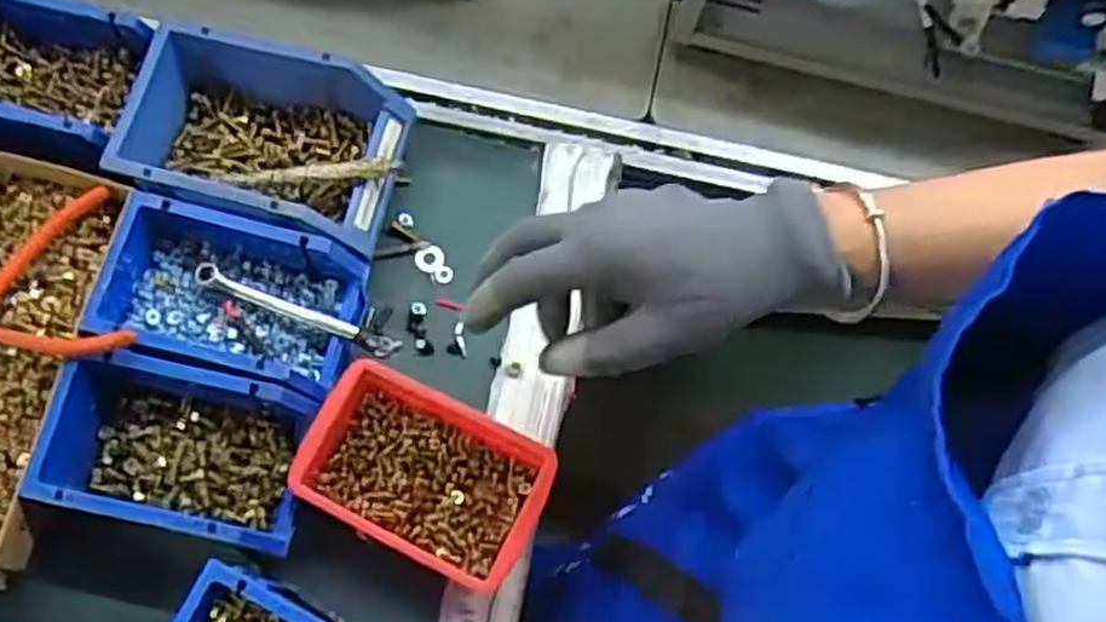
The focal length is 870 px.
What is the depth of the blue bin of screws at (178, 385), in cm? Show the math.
Edges: (33, 449), (295, 511)
Actual size: about 17.3 cm
Size in pixels = sqrt((295 - 33)^2 + (511 - 449)^2) = 269 px
Depth = focal length * actual size / size in pixels = 870 * 17.3 / 269 = 56.0 cm
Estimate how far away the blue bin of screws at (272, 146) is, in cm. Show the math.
Edges: (132, 86), (398, 170)
Actual size: about 19.5 cm
Size in pixels = sqrt((398 - 132)^2 + (170 - 86)^2) = 279 px
Depth = focal length * actual size / size in pixels = 870 * 19.5 / 279 = 60.8 cm
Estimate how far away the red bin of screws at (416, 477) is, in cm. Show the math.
Edges: (311, 422), (533, 533)
Actual size: about 16.0 cm
Size in pixels = sqrt((533 - 311)^2 + (533 - 422)^2) = 248 px
Depth = focal length * actual size / size in pixels = 870 * 16.0 / 248 = 56.1 cm
